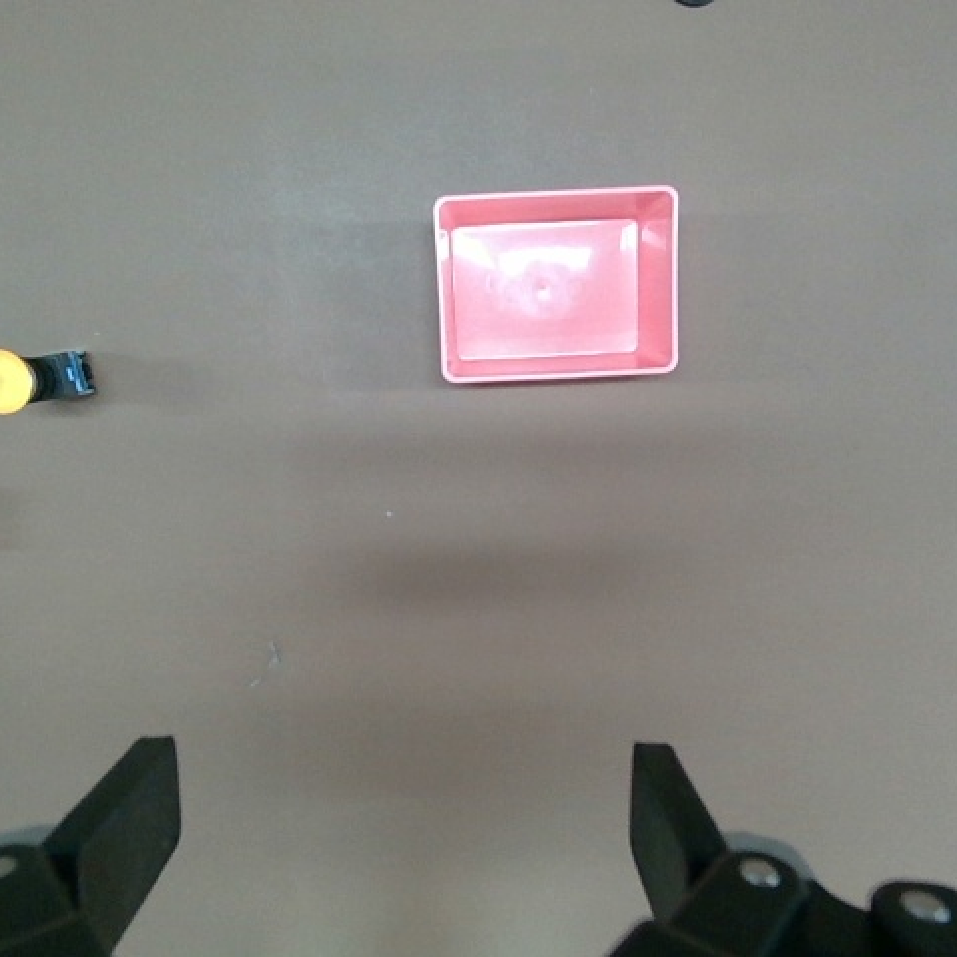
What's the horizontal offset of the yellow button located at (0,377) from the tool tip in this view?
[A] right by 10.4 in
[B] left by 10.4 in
[B]
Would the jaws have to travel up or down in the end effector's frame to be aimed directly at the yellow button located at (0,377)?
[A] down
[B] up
[B]
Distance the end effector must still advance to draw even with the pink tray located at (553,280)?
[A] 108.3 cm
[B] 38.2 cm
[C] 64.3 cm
[B]
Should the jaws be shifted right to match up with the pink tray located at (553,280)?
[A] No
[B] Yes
[B]
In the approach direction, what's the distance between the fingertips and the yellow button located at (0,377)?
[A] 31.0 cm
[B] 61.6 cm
[A]
